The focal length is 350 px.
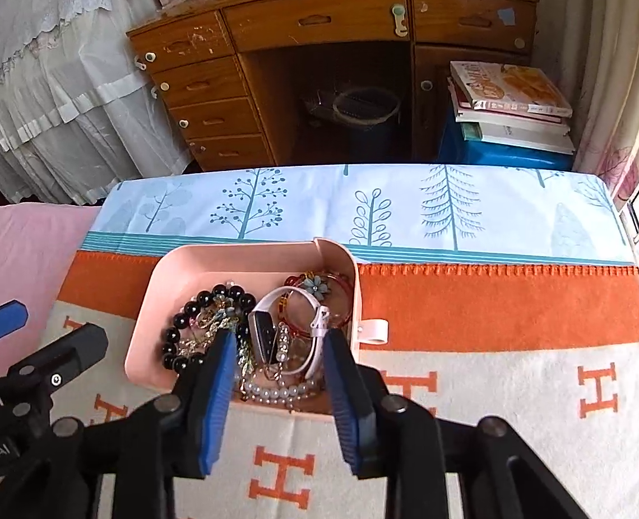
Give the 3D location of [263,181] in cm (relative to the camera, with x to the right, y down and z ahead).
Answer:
(-6.3, -8.8, 37.9)

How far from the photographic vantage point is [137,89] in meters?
0.998

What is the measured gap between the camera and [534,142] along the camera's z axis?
1.892ft

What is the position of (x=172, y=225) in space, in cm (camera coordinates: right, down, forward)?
(-16.8, -3.9, 36.7)

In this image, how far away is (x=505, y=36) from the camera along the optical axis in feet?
2.119

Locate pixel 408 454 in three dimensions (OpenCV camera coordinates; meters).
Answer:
(0.020, 0.041, 0.062)

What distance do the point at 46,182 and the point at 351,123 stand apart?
4.794 ft

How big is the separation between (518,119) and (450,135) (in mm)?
208

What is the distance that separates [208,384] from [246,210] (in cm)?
29.2

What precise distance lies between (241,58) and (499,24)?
0.733m

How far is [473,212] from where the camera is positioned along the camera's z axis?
12.29 inches

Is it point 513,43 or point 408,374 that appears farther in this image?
point 513,43

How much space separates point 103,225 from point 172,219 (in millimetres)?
119

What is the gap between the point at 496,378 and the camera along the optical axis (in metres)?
0.229

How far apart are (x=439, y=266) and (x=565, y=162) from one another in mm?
554

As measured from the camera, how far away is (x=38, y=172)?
47.49 inches

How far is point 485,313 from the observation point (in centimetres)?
25.8

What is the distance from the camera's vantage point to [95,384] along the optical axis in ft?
0.894

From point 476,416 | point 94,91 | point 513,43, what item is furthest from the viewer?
point 94,91

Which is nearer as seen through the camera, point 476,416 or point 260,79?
point 476,416

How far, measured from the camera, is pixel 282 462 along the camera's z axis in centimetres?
22.2

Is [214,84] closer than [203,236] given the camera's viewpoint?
No

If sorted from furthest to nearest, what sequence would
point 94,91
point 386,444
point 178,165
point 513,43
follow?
point 178,165
point 94,91
point 513,43
point 386,444
